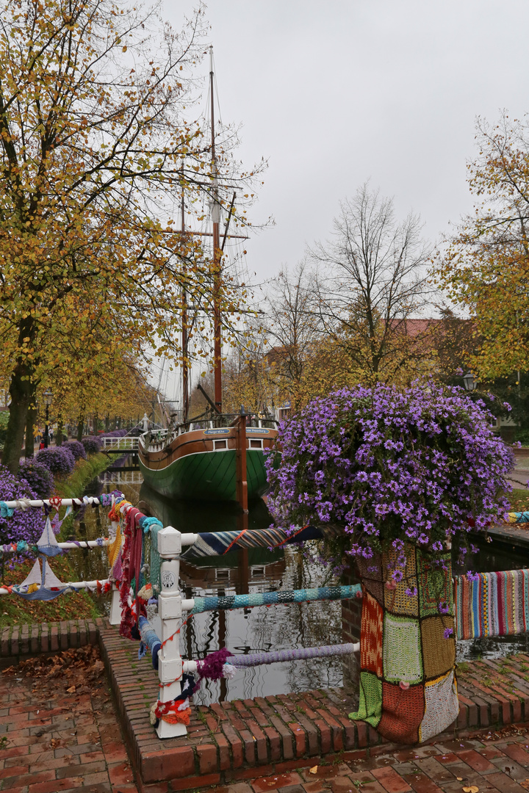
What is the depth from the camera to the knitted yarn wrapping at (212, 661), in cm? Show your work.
Edge pixels: (197, 671), (232, 655)
Physical span across the line of sight ≈ 19.8 cm
Span in pixels = sqrt((232 - 197)^2 + (671 - 655)^2) = 38 px
Focal length ≈ 600 px
Distance = focal length * physical span / span in pixels = 600 * 19.8 / 38 = 312.6 cm
